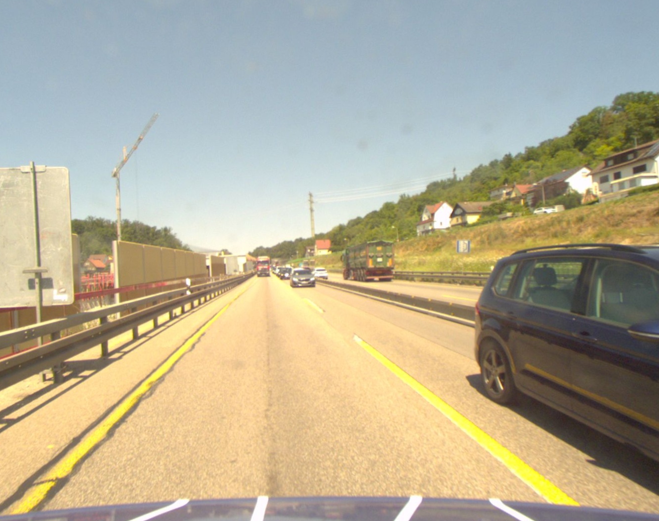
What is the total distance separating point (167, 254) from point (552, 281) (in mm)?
33462

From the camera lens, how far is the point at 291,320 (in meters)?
13.7

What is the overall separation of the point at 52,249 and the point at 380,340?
21.9ft

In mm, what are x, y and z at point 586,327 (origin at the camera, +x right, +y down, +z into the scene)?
(1891, 517, 3771)

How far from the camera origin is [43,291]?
5.98 metres

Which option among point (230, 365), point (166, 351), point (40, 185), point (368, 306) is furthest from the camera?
point (368, 306)

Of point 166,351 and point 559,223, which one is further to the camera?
point 559,223

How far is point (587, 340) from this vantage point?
12.2ft

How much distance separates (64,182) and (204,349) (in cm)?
447

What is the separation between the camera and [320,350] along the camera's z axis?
29.2 ft

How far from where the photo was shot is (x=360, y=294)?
2355 cm

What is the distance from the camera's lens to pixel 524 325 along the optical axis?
448cm

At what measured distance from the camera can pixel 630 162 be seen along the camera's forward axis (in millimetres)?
89238

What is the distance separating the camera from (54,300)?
598 cm

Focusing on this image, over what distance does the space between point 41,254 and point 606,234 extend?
6517 centimetres

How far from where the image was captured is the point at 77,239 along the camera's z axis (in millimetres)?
17615

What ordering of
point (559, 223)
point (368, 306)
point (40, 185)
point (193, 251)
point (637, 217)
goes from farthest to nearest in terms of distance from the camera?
point (559, 223), point (637, 217), point (193, 251), point (368, 306), point (40, 185)

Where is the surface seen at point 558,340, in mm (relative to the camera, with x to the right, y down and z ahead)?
(1728, 630, 3849)

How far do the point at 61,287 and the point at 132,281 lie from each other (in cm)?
2023

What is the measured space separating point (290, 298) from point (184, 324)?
10105 millimetres

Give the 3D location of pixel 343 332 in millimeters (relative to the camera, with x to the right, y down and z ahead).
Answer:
(204, 1770, 11209)

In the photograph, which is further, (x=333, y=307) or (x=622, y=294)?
(x=333, y=307)

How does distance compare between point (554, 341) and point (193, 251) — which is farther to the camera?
point (193, 251)
